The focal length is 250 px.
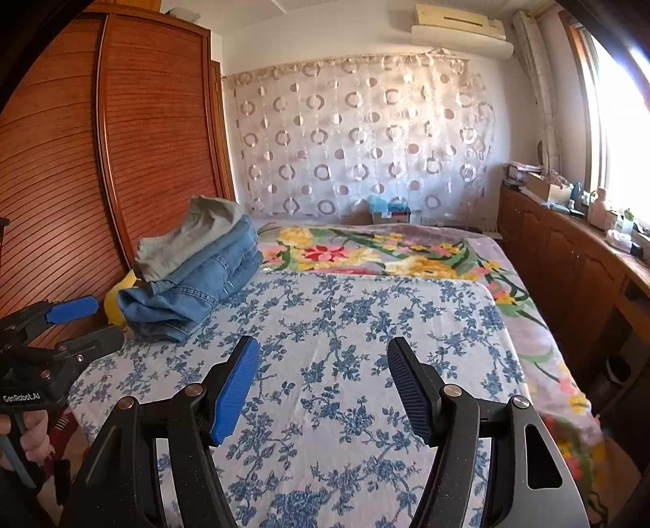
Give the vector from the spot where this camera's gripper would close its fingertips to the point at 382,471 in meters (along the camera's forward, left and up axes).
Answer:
(0.036, -0.050, -0.118)

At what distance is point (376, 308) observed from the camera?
1.192 ft

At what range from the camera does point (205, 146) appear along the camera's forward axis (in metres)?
1.138

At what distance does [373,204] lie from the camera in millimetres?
1942

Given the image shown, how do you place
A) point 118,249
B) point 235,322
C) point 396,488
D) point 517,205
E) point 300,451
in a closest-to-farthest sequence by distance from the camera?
point 396,488, point 300,451, point 235,322, point 118,249, point 517,205

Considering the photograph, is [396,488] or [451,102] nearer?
[396,488]

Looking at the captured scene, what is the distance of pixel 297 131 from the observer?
1.850 m

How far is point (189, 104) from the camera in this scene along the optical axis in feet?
3.084

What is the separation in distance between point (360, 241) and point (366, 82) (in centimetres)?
142.0

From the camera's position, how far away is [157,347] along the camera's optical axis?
0.323 meters

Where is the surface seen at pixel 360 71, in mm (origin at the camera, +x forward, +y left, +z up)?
(1482, -318, 1674)

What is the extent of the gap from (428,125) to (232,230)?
6.054ft

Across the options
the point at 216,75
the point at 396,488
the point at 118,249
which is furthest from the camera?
the point at 216,75

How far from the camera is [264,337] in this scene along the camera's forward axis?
33.1cm

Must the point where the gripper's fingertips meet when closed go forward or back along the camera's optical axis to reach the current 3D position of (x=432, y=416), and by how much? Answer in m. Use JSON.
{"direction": "back", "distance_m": 0.063}

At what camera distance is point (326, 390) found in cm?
24.8

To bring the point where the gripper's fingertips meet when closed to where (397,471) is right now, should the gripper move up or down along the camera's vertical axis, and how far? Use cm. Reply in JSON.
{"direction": "down", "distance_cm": 11.9}

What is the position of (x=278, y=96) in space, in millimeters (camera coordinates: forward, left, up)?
(1717, 346, 1580)

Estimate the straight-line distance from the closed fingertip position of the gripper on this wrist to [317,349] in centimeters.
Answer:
17.9

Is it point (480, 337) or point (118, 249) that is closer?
point (480, 337)

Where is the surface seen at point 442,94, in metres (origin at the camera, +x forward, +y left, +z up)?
(1.393, -0.945, 1.458)

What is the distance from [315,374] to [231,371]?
0.195 m

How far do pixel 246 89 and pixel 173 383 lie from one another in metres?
2.395

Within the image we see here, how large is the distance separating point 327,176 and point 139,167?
151.6 centimetres

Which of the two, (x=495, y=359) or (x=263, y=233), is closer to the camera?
(x=495, y=359)

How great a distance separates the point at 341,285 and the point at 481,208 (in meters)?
1.939

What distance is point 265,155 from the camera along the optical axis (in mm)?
2010
